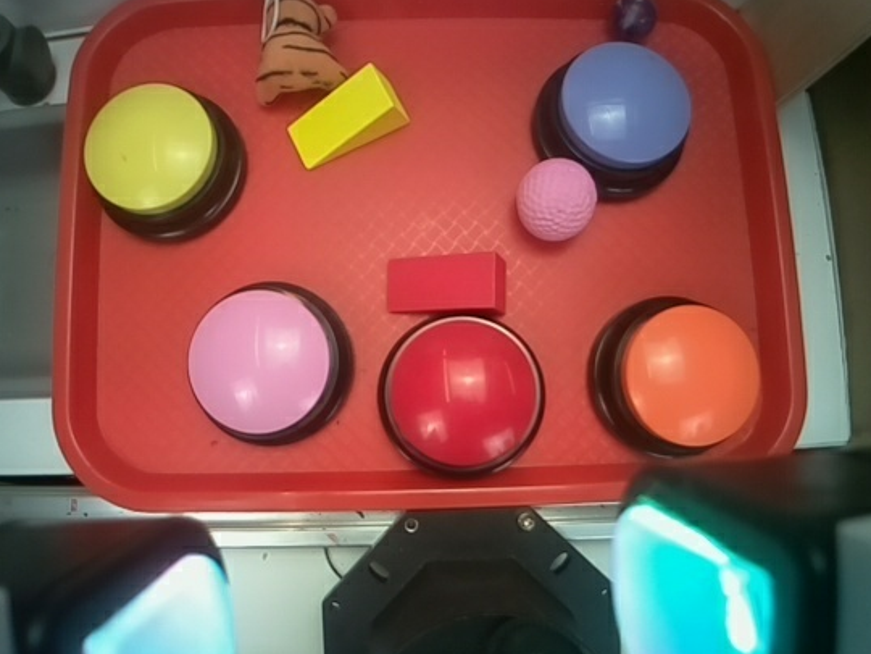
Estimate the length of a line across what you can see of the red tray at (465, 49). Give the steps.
True span ≈ 40.9 cm
Edge pixels: (60, 243), (791, 243)
Span in the image = 791 - 60 = 731 px
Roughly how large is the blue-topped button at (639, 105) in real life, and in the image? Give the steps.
True span ≈ 7.0 cm
Edge pixels: (562, 105), (691, 105)
Span in the image = 691 - 562 = 129 px
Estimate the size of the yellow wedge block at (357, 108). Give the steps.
True span ≈ 6.3 cm
Edge pixels: (293, 141), (393, 91)
Span in the image = √((393 - 293)² + (141 - 91)²) = 112 px
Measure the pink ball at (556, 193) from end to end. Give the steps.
True span ≈ 4.2 cm
Edge pixels: (556, 159), (556, 241)
Span in the image = 241 - 159 = 82 px
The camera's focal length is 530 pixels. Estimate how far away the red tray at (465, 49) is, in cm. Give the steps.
Distance = focal length × true span / span in the image = 530 × 40.9 / 731 = 29.7 cm
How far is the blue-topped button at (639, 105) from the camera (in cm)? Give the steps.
Distance = focal length × true span / span in the image = 530 × 7.0 / 129 = 28.8 cm
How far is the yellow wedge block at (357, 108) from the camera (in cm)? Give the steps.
Distance = focal length × true span / span in the image = 530 × 6.3 / 112 = 29.8 cm
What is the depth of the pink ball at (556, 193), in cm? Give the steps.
Distance = focal length × true span / span in the image = 530 × 4.2 / 82 = 27.1 cm
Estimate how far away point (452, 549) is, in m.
0.269
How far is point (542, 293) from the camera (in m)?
0.298
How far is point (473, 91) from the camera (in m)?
0.308
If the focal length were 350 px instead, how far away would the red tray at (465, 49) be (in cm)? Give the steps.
Distance = focal length × true span / span in the image = 350 × 40.9 / 731 = 19.6 cm
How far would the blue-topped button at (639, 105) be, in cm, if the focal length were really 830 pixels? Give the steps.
Distance = focal length × true span / span in the image = 830 × 7.0 / 129 = 45.0 cm
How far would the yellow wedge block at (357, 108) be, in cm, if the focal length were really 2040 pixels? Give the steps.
Distance = focal length × true span / span in the image = 2040 × 6.3 / 112 = 114.8 cm
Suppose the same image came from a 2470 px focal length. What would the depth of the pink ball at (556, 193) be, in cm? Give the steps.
Distance = focal length × true span / span in the image = 2470 × 4.2 / 82 = 126.5 cm
